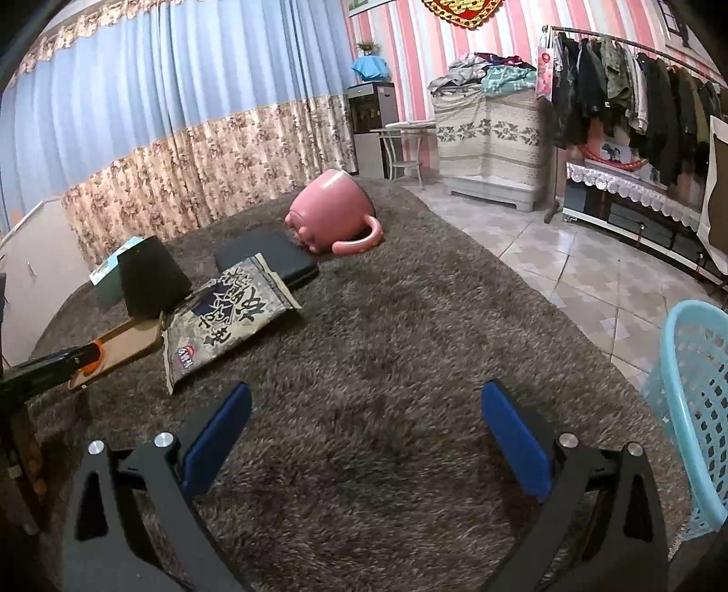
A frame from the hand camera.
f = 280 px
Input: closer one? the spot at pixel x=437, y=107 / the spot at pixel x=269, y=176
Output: spot at pixel x=437, y=107
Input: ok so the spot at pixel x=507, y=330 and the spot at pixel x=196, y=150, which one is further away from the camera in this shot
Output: spot at pixel x=196, y=150
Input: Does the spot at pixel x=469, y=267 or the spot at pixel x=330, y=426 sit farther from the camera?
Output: spot at pixel x=469, y=267
